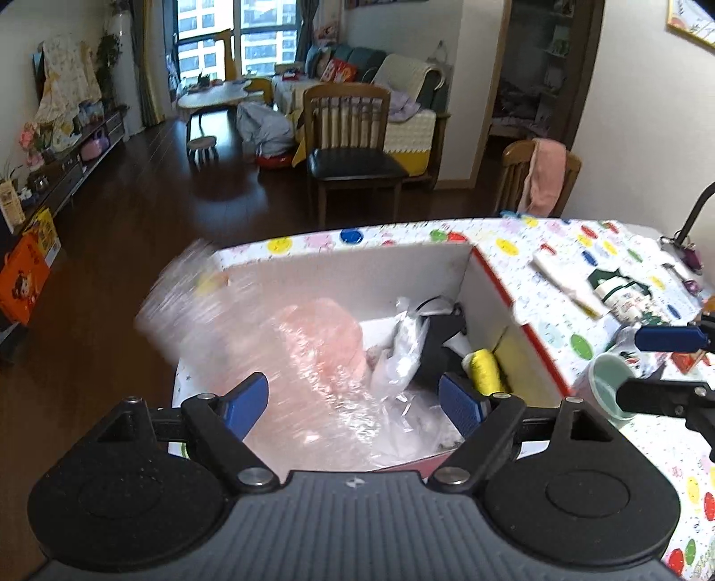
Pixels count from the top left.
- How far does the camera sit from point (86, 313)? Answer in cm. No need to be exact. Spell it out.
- one hundred twenty-nine centimetres
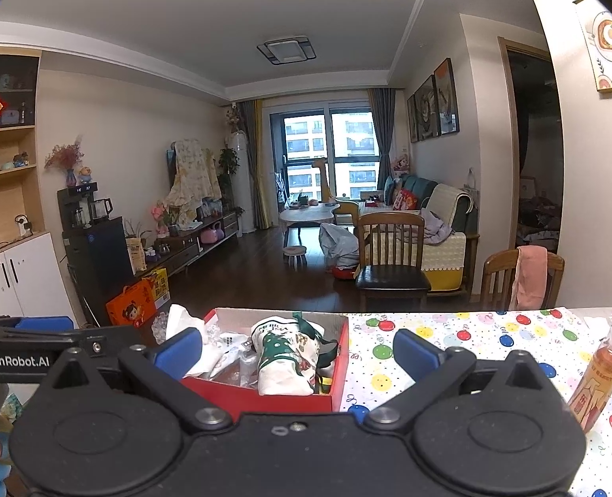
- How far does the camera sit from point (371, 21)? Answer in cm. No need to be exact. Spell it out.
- two hundred twenty-six centimetres
